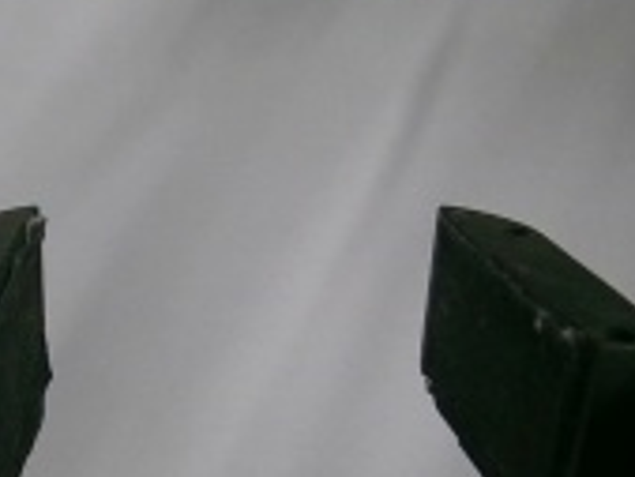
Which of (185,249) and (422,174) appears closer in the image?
(185,249)

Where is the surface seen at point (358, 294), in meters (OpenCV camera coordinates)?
(0.010, 0.015, 0.223)

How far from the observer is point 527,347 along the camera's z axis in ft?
0.283

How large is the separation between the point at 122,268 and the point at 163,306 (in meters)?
0.015

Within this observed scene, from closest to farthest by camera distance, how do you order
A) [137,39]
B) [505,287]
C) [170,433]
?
[505,287] < [170,433] < [137,39]

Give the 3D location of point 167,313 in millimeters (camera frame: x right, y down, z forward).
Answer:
(-39, 19, 207)

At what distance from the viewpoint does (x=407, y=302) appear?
0.741ft

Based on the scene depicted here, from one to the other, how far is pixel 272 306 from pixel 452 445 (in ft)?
0.195

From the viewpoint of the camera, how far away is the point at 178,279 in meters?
0.210

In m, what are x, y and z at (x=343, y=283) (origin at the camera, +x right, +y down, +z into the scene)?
(0.006, 0.012, 0.222)

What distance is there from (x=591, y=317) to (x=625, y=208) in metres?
0.179

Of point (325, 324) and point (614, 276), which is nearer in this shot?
point (325, 324)

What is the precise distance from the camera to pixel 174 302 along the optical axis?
20.9 centimetres

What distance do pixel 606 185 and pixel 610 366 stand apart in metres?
0.184

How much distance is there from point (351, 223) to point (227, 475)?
7.5 centimetres

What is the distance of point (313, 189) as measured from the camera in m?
0.227

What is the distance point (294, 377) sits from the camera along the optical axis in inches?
8.35

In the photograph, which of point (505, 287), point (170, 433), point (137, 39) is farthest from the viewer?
point (137, 39)

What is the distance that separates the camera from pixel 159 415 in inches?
7.88

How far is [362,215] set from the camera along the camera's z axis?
22.9 cm

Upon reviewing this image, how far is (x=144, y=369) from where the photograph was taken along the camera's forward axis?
0.662ft
